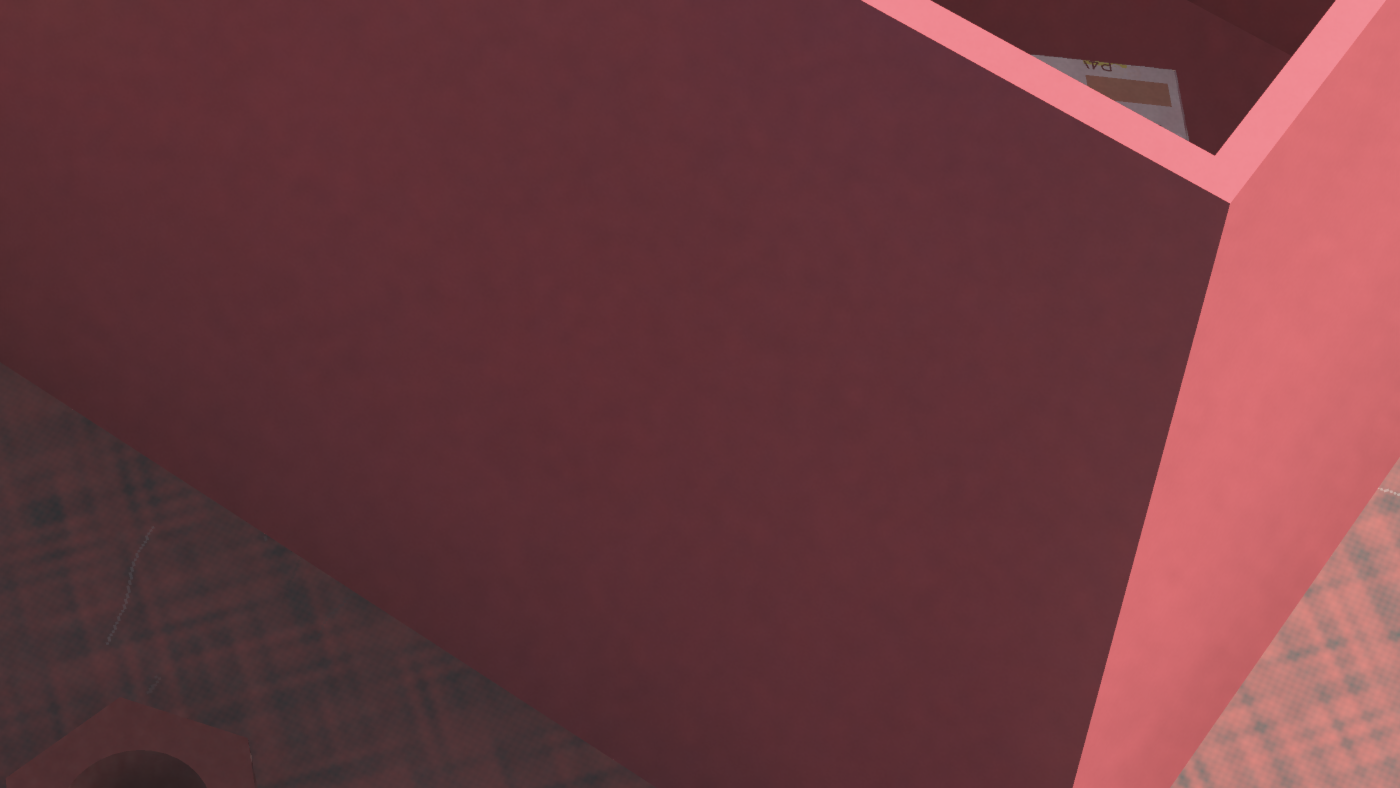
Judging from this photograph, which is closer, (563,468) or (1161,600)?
(1161,600)

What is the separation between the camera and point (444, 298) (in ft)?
1.54

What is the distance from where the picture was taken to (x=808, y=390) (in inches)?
16.80

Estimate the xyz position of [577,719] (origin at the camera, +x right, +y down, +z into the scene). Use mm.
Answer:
(-20, 54, 551)

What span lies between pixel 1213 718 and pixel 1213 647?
0.158 ft

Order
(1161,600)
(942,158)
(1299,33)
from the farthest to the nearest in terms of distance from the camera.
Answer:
(1299,33)
(1161,600)
(942,158)

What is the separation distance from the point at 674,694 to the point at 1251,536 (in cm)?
9.5

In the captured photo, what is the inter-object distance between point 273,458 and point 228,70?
105 millimetres

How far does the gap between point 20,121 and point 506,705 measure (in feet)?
0.42

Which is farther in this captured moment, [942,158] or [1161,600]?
[1161,600]

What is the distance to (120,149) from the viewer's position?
1.639ft

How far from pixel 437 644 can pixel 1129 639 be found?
0.16m

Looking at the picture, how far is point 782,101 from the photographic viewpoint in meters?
0.38

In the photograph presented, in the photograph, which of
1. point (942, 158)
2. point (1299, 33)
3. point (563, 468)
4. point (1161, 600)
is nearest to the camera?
point (942, 158)

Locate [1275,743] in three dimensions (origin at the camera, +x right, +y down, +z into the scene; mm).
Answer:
(97, 59, 559)

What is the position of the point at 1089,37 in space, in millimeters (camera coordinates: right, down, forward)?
(75, -68, 636)

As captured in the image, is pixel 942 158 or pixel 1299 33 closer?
pixel 942 158

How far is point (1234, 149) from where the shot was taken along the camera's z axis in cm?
35.0

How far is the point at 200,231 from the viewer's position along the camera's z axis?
50.3cm

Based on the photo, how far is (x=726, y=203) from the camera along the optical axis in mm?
406

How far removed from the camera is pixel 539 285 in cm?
45.0

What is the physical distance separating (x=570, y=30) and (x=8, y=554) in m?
0.21

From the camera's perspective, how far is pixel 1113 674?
0.44 metres
